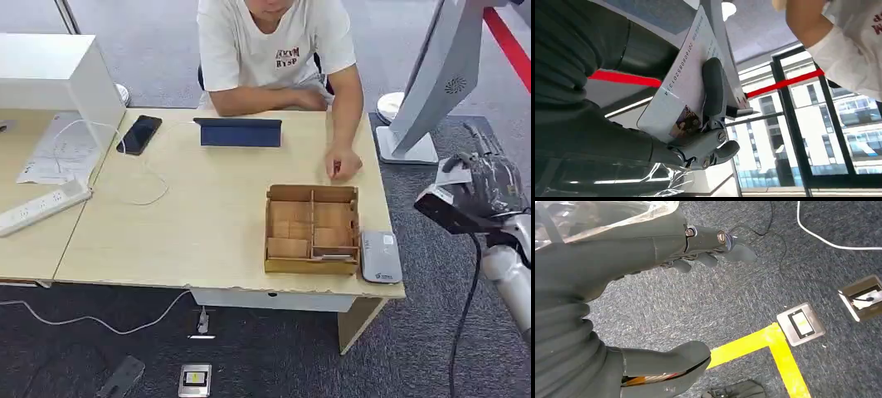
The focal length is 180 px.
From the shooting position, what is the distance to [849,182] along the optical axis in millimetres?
2435

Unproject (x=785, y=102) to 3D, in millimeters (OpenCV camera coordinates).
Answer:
(1235, 48, 2861)

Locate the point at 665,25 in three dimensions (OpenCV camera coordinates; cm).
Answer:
(-45.1, -75.8, 180.6)

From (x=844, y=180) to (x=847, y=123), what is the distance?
0.81 meters

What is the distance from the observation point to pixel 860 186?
237.9 centimetres

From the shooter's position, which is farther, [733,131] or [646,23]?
[733,131]

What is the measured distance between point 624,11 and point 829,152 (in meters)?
3.12

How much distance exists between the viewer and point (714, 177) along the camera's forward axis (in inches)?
109.12

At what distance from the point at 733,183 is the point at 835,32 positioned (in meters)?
3.13

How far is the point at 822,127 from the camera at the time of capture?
2.63 metres

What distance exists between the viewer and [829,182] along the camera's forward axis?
100.31 inches

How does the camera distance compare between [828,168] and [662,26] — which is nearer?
[662,26]

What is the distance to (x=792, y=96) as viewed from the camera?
2.86m

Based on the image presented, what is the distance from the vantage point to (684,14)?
5.415 feet

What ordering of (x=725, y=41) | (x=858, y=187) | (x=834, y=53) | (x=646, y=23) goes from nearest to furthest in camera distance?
(x=834, y=53) < (x=725, y=41) < (x=646, y=23) < (x=858, y=187)

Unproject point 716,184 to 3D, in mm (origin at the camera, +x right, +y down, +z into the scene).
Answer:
(117, 1322, 2746)

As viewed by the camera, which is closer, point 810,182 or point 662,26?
point 662,26

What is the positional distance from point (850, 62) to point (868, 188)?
2.82 metres

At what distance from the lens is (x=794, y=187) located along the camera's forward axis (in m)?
2.87

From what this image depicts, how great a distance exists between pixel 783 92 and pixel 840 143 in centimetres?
107.1

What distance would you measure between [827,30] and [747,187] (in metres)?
3.30

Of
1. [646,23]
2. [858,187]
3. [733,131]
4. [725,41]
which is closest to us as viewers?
[725,41]

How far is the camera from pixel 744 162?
3.29 m
